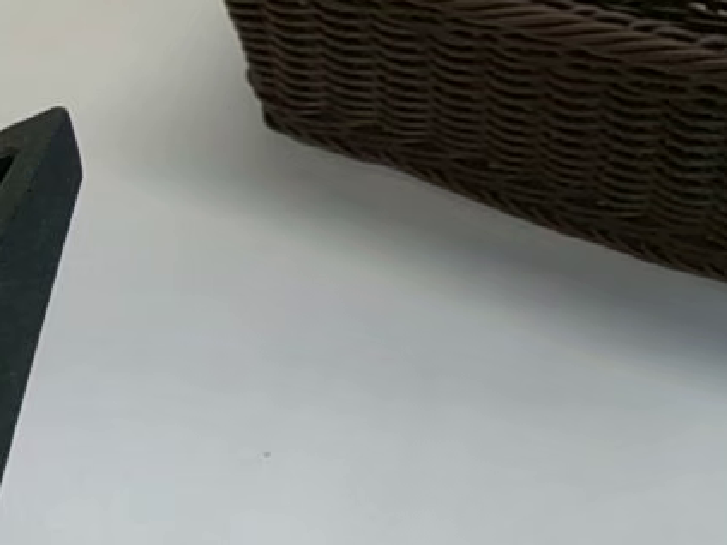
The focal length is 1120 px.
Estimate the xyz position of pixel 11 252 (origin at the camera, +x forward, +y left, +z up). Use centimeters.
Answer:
(10.4, 3.3, 0.2)

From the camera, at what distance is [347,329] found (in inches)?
15.38

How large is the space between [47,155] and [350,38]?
11.72 inches

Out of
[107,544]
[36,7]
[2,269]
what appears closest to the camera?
[2,269]

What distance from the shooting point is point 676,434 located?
1.202 ft

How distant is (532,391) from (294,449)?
0.08m

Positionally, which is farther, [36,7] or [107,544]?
[36,7]

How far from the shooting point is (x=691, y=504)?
347mm

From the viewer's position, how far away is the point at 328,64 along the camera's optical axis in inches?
16.39

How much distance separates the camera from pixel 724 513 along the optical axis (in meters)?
0.34

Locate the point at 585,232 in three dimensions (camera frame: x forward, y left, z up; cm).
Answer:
(42.1, -8.3, 1.5)

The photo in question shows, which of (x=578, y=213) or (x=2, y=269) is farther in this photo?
(x=578, y=213)

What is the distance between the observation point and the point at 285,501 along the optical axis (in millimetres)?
338

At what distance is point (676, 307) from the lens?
0.41 meters

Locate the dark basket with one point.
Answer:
[618,9]

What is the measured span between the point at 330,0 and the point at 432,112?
0.185 ft

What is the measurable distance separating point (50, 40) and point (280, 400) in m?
0.24

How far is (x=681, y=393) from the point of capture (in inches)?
14.91
